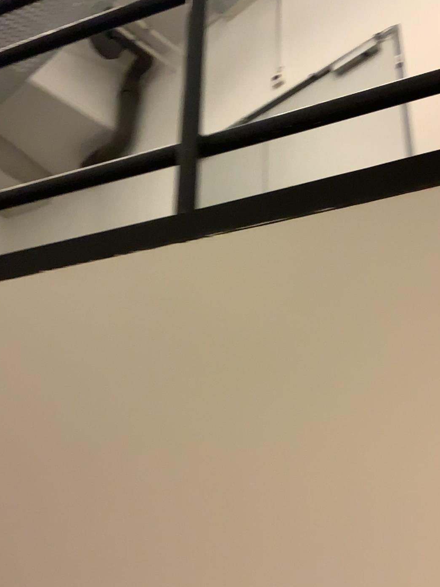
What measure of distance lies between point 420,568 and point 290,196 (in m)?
0.48

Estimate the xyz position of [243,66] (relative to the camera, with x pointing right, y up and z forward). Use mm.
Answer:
(160, 1558, 4612)

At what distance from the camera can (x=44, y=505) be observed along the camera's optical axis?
32.5 inches

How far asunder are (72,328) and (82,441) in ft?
0.55

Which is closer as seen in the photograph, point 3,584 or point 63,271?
point 3,584

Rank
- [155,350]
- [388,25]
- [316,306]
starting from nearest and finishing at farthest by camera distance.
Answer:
1. [316,306]
2. [155,350]
3. [388,25]

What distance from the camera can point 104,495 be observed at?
0.80m

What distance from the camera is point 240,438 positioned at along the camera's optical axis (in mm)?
753

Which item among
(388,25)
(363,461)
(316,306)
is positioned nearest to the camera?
(363,461)

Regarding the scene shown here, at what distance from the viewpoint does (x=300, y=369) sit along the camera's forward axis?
0.76 m

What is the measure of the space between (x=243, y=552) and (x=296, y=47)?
13.1 feet

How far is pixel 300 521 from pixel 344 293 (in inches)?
10.1

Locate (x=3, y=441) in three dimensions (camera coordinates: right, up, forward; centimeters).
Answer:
(-28, -19, 89)

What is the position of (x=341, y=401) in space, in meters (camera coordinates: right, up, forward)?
(0.13, -0.12, 0.72)

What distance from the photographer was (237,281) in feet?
2.78

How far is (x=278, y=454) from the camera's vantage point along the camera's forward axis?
2.38ft

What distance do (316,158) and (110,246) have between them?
2.82 metres

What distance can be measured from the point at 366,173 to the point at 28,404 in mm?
531

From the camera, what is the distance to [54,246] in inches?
42.0

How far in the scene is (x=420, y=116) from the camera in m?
3.28

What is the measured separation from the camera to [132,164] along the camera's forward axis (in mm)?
1106
